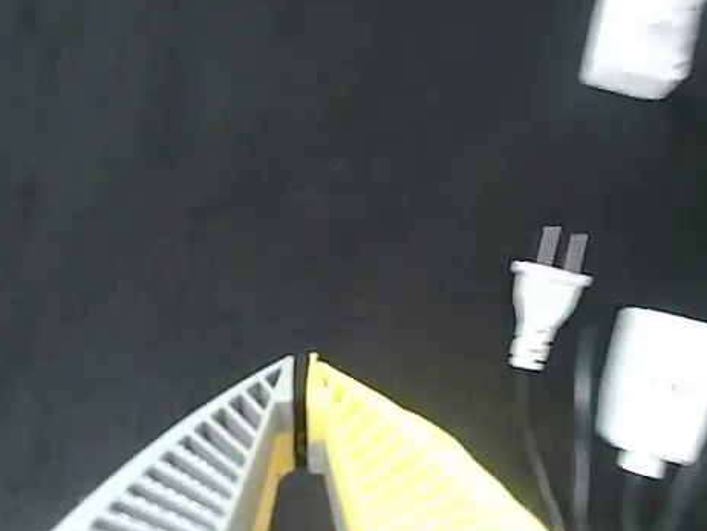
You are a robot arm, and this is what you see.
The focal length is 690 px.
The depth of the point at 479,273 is 10.2 inches.
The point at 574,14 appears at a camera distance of 10.8 inches.
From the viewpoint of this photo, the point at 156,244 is 10.1 inches away.
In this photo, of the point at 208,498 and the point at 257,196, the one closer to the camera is the point at 208,498.
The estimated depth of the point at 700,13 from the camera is 10.9 inches.
